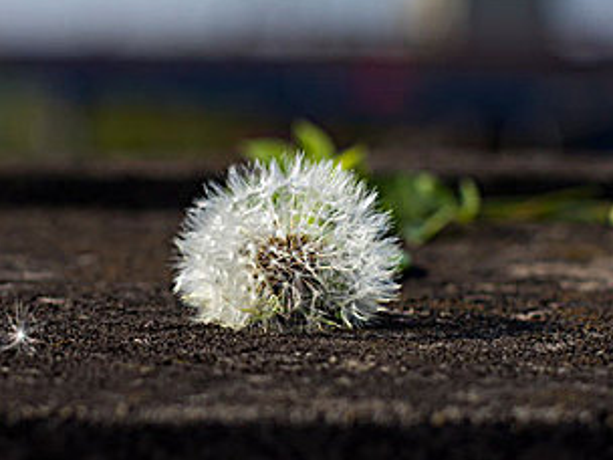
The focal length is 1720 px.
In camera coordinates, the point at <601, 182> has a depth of 34.5 cm.
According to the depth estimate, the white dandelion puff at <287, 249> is 31.2 cm from the camera.
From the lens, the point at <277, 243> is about 31.3 cm away.
